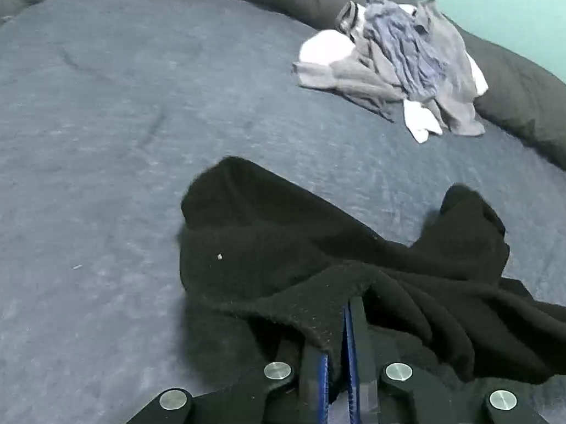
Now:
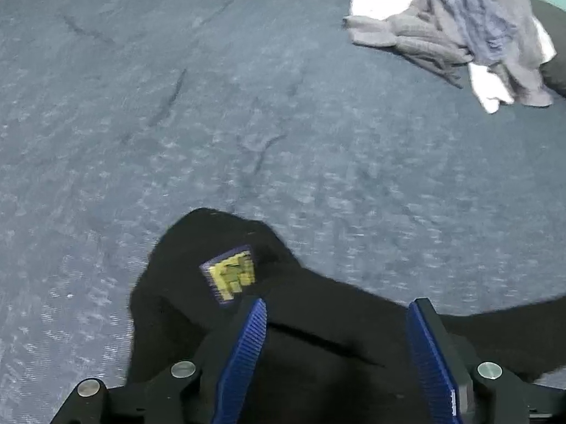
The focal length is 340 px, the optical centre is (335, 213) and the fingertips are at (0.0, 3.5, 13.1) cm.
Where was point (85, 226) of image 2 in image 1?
[91, 217]
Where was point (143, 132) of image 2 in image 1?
[133, 152]
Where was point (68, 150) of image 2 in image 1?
[74, 161]
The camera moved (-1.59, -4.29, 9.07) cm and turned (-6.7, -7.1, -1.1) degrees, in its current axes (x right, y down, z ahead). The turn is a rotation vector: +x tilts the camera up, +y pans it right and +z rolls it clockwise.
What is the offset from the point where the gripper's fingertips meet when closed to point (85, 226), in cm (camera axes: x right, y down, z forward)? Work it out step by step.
In image 1: (91, 217)
Lens distortion: too large to triangulate
Estimated depth: about 20.7 cm
Right of the camera: about -18.9 cm
Down from the camera: about 1.0 cm
Offset = (right, down, depth) - fingertips = (-18.9, 1.0, 20.7) - (0.0, 3.5, 13.1) = (-18.9, -2.5, 7.6) cm
Would the fingertips close on that exact spot? no
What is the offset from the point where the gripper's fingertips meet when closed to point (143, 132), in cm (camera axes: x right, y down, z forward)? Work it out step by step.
In image 1: (133, 152)
Lens distortion: too large to triangulate
Estimated depth: about 26.8 cm
Right of the camera: about -17.5 cm
Down from the camera: about -7.4 cm
Offset = (right, down, depth) - fingertips = (-17.5, -7.4, 26.8) - (0.0, 3.5, 13.1) = (-17.5, -10.9, 13.7) cm
Would the fingertips close on that exact spot? no
